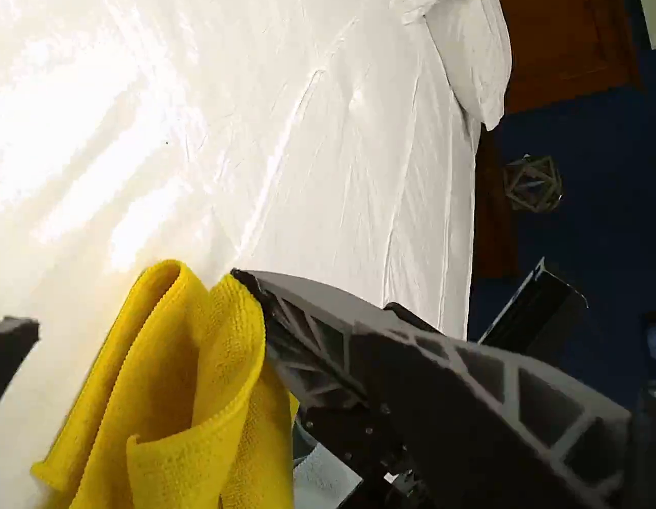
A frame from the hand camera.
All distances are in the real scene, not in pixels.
the point at x=130, y=251 to the point at x=66, y=447 straight line: 9 centimeters
which nearer the point at x=35, y=445 or the point at x=130, y=251: the point at x=35, y=445
nearest pick (the point at x=66, y=447, the point at x=147, y=159): the point at x=66, y=447
